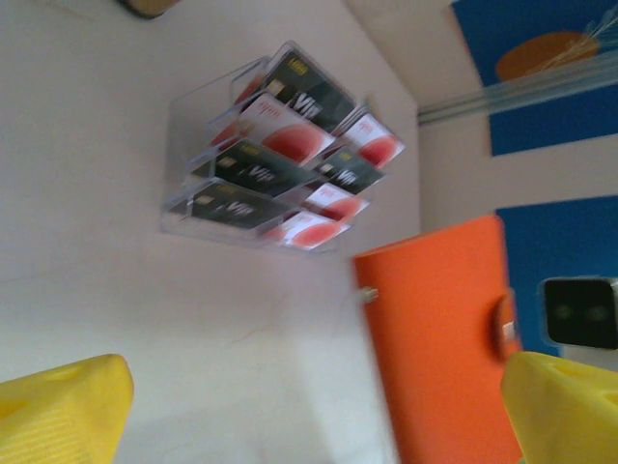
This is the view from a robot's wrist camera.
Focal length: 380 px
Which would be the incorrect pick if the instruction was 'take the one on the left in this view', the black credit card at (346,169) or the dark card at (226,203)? the black credit card
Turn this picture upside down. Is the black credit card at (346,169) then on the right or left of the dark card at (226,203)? left
